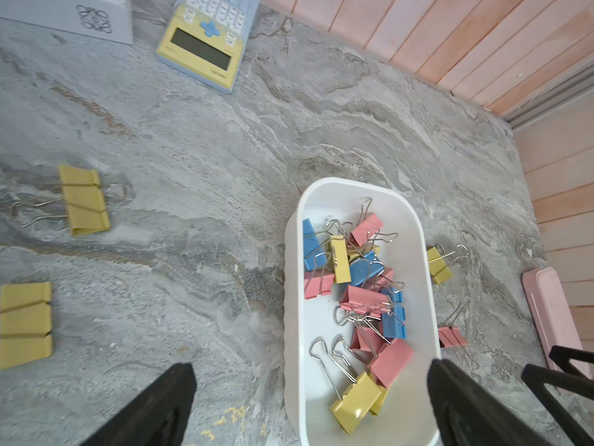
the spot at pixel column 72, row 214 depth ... 19.8cm
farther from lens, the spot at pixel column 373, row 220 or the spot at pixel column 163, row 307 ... The spot at pixel column 373, row 220
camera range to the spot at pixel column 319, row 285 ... 26.6cm
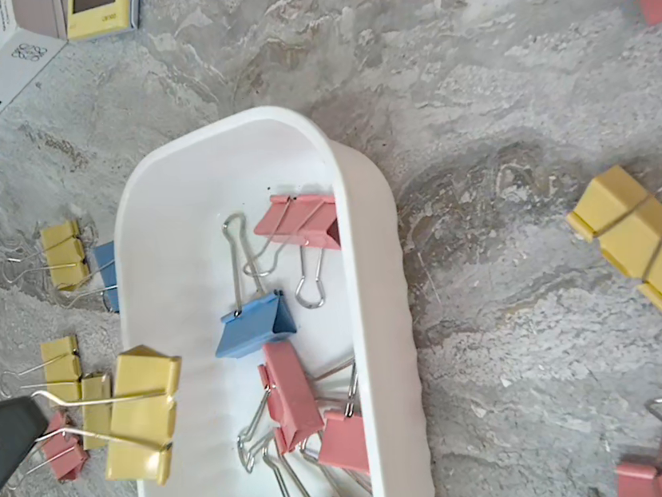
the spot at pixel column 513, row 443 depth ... 24.1cm
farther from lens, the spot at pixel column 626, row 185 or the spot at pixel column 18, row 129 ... The spot at pixel column 18, row 129
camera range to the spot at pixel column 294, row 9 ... 31.1cm
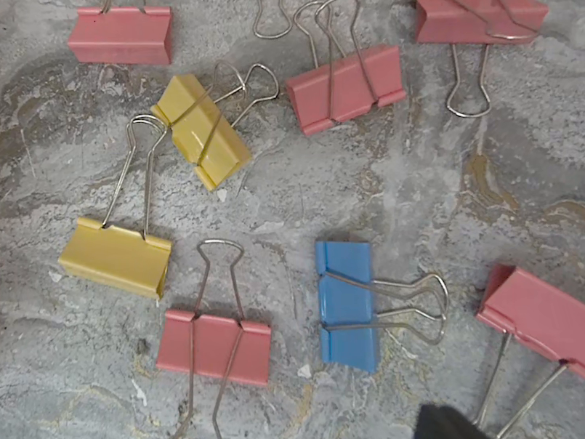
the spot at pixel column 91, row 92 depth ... 24.1cm
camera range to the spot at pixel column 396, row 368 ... 24.9cm
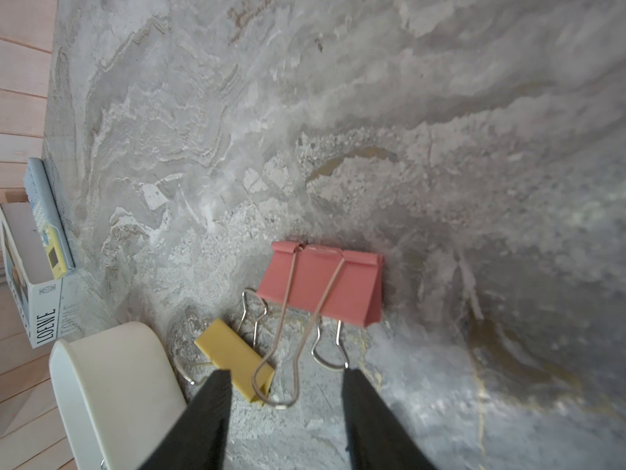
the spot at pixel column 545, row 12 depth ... 7.3cm
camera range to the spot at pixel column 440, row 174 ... 9.3cm
